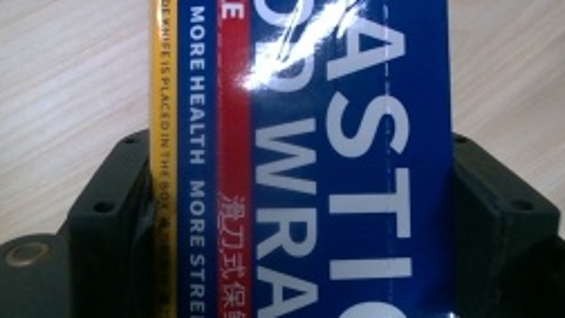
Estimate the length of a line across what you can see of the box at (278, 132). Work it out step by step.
Actual span ≈ 5.3 cm
Opposite edges: (153, 132), (449, 132)
Apparent span = 449 - 153 = 296 px
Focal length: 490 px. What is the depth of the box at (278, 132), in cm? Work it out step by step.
Distance = focal length × actual span / apparent span = 490 × 5.3 / 296 = 8.8 cm
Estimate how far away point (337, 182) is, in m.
0.085
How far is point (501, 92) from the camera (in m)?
0.262
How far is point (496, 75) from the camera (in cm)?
26.2
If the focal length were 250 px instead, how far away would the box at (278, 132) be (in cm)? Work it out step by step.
Distance = focal length × actual span / apparent span = 250 × 5.3 / 296 = 4.5 cm
